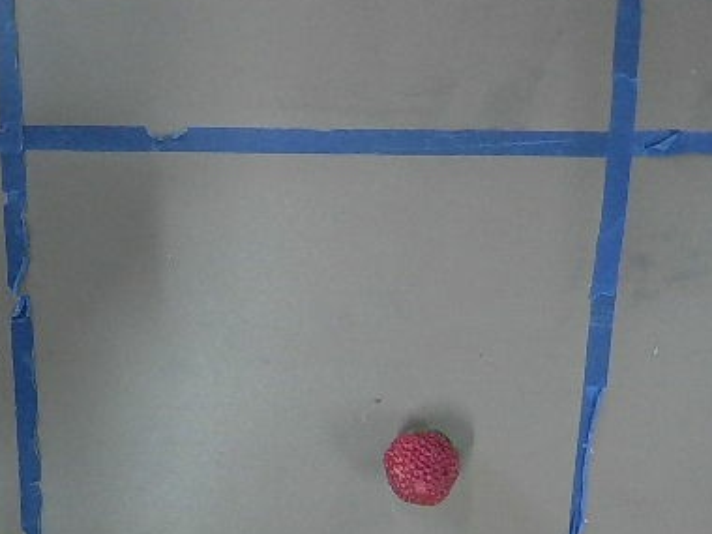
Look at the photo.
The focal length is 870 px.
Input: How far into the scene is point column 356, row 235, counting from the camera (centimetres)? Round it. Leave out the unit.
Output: 36
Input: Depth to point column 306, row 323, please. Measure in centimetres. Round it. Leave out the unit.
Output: 36
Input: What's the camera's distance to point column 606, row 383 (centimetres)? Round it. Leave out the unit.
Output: 37
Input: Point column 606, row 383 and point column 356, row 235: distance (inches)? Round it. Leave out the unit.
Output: 5
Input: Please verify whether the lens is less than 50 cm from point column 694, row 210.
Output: Yes
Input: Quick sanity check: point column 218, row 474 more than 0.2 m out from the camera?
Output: Yes
